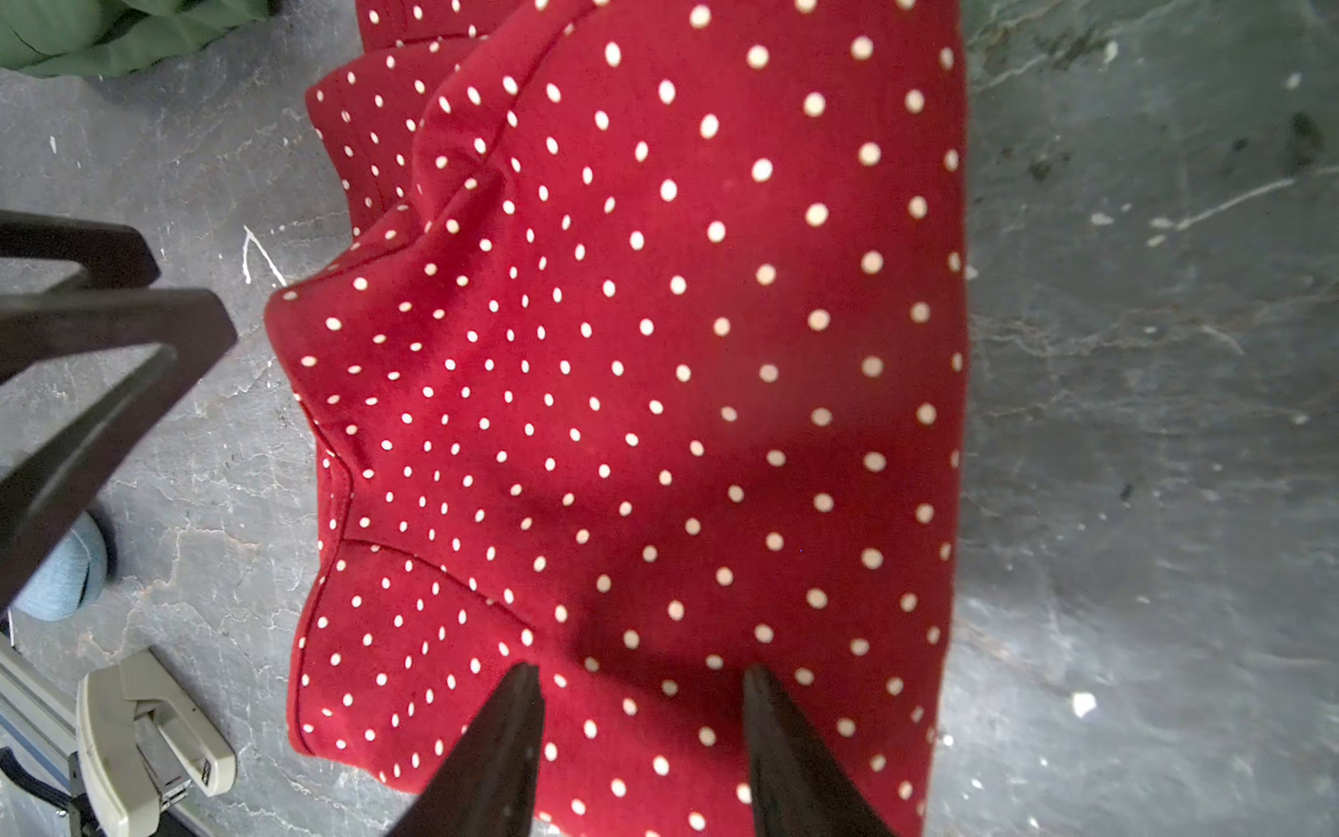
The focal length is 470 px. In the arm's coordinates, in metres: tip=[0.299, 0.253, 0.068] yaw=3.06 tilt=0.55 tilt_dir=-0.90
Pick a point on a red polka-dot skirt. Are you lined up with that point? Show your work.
Red polka-dot skirt: at (621, 353)
Going straight down, the gripper lands at: (666, 659)
Offset right in the image ≈ -0.015 m
Offset up in the image ≈ 0.064 m
Image right, in the arm's axes = (cos(yaw), sin(yaw)) = (cos(3.06), sin(3.06)) = (-0.997, 0.082)
Image up, in the arm's axes = (-sin(yaw), cos(yaw)) = (-0.082, -0.997)
Move = offset right * image right + offset up * image up = -0.015 * (-0.997, 0.082) + 0.064 * (-0.082, -0.997) = (0.010, -0.065) m
Goal = tip + move = (0.299, 0.253) + (0.010, -0.065) = (0.309, 0.188) m
Distance to move = sqrt(0.010^2 + (-0.065)^2) = 0.066 m
Lined up (within 0.02 m)? 0.066 >= 0.02, so no
